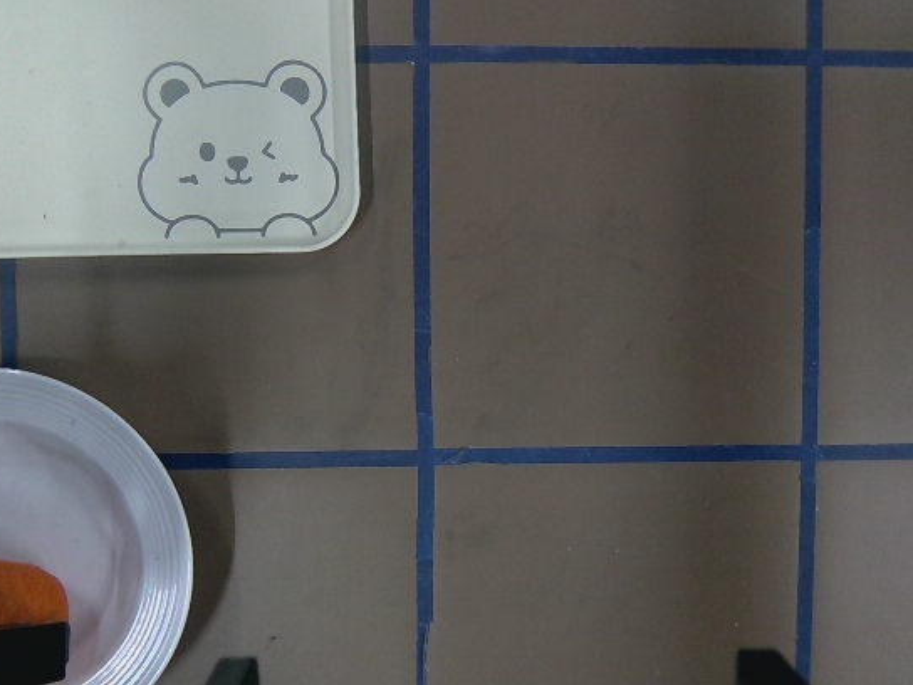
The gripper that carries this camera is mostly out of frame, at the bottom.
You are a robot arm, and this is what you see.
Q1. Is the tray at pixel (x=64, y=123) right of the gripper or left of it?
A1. Easy: left.

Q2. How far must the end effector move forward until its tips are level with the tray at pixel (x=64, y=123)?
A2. About 0.311 m.

